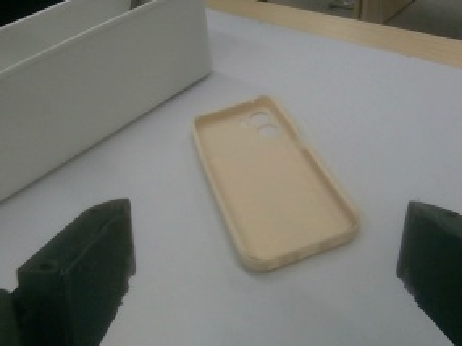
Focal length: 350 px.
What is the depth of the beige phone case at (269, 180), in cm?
26.2
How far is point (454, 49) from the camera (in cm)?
38.6
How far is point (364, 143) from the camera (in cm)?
27.9
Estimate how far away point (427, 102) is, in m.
0.300
